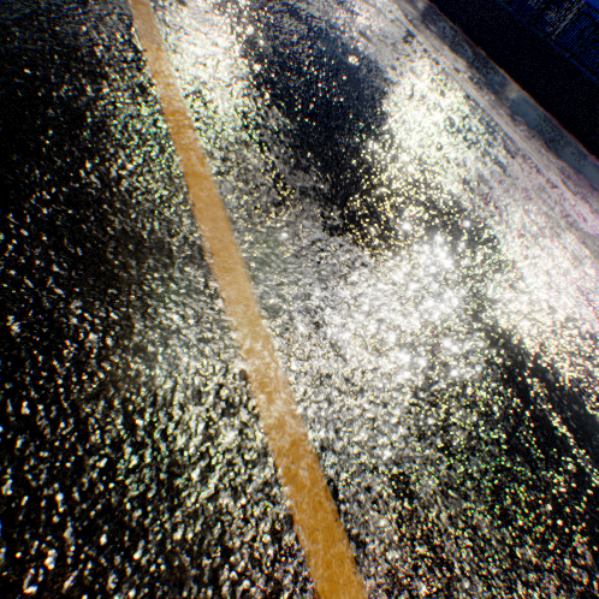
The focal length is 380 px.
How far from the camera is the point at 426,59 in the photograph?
21.0 feet

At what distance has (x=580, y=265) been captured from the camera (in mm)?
3578

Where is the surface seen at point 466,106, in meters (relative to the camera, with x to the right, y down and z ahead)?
(2.52, -2.90, 5.61)

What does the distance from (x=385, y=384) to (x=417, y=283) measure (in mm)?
735

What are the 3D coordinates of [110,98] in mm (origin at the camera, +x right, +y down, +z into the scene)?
(-800, -858, 1702)

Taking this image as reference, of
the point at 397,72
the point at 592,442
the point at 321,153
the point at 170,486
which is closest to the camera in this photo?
the point at 170,486

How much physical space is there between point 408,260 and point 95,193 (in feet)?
4.84

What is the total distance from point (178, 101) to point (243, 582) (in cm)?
198

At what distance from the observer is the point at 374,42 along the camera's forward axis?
5.11 m

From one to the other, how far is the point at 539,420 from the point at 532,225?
252 cm

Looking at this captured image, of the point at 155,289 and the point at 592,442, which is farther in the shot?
the point at 592,442

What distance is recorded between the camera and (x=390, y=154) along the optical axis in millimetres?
2892

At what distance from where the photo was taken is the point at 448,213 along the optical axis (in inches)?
108

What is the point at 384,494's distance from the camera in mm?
1154

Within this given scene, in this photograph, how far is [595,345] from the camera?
8.49 feet

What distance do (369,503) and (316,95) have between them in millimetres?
2775

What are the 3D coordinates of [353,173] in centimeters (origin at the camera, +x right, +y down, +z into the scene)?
(34, -78, 238)

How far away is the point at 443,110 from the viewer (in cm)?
470

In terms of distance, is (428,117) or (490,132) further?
(490,132)

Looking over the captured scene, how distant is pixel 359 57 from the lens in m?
4.22

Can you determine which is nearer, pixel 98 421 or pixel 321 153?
pixel 98 421

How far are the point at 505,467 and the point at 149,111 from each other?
7.00ft

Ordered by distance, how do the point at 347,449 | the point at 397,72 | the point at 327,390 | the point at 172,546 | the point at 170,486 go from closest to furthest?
1. the point at 172,546
2. the point at 170,486
3. the point at 347,449
4. the point at 327,390
5. the point at 397,72
